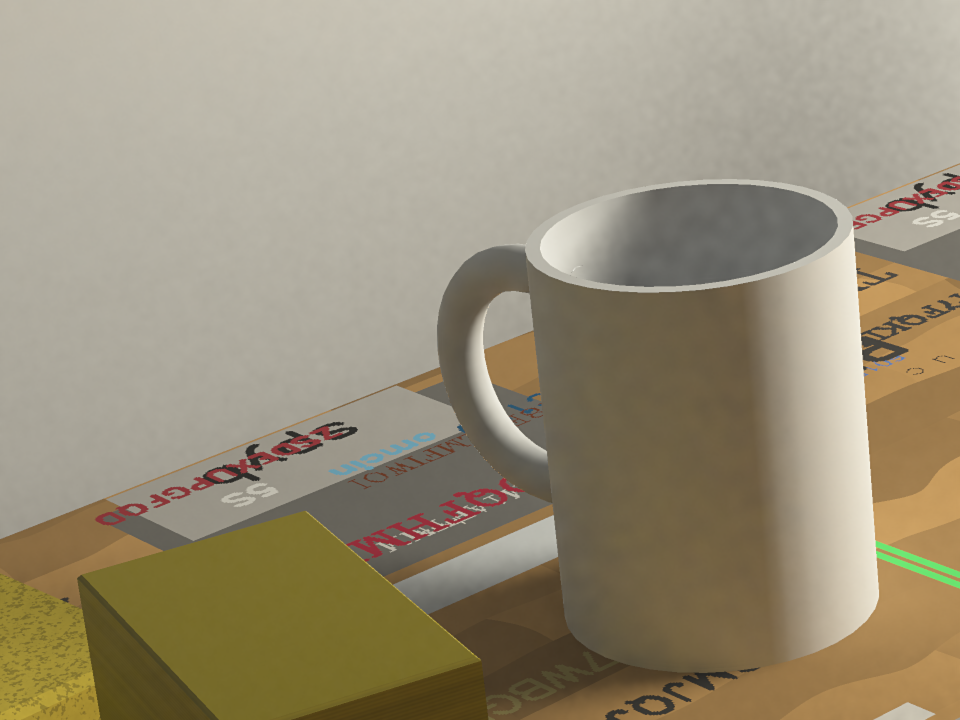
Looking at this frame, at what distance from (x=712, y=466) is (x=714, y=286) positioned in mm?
37

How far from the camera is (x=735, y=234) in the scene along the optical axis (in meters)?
0.698

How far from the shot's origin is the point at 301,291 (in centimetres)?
104.5

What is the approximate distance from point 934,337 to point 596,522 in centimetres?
18.3

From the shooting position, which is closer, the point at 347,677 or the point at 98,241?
the point at 347,677

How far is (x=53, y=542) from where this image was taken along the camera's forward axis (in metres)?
0.763

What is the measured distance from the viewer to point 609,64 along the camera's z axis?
1.104 m

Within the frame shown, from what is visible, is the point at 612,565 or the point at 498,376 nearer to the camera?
the point at 612,565

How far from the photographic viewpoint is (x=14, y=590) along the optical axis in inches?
26.42

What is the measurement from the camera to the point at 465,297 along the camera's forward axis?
708mm

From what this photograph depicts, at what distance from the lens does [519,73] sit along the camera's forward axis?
108.1 centimetres

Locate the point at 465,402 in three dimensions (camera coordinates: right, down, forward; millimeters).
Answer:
(-3, 9, 720)

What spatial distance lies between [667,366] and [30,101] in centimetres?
37.1

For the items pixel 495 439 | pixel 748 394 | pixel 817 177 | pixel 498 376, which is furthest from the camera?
pixel 817 177

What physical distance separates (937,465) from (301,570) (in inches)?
8.88

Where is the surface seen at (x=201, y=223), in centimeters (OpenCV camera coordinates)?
(-8.5, -4.1, 101.6)

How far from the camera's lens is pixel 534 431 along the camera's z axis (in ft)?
2.605

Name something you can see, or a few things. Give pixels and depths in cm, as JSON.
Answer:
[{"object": "mug", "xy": [687, 418], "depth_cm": 64.8}]
